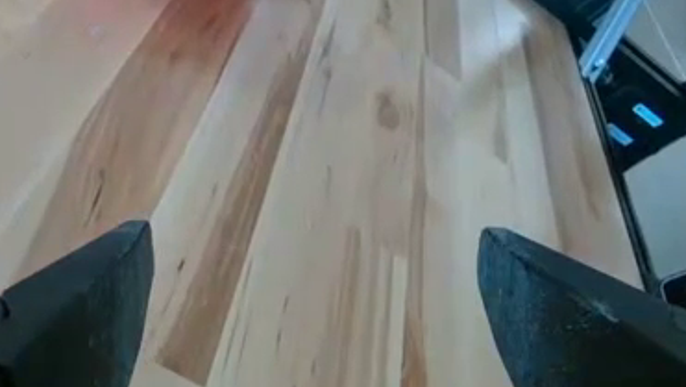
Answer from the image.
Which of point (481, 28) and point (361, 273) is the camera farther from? point (481, 28)
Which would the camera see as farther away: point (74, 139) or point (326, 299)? point (326, 299)
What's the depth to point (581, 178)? 53 centimeters
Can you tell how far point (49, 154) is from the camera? 22 centimeters
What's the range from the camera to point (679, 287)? 47 centimeters
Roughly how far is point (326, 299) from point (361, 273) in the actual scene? 3 centimeters
